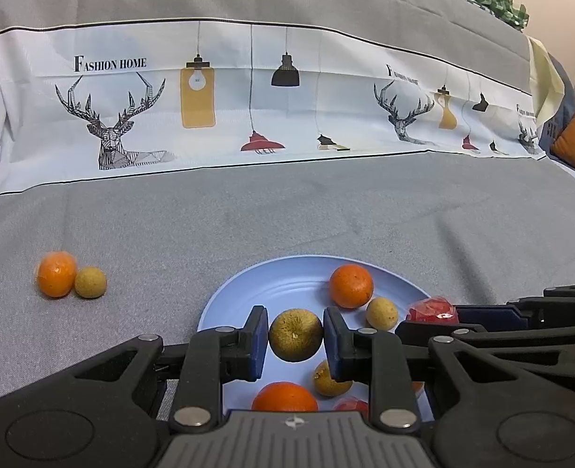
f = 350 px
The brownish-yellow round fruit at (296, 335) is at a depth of 0.134 m.
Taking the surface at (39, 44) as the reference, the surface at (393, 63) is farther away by 0.299 m.
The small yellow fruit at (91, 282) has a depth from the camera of 0.255 m.
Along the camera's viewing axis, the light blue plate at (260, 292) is 0.288 m out.
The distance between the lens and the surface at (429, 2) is 0.695 m.
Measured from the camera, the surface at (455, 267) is 0.370 m away.
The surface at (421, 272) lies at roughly 0.359 m from the camera.
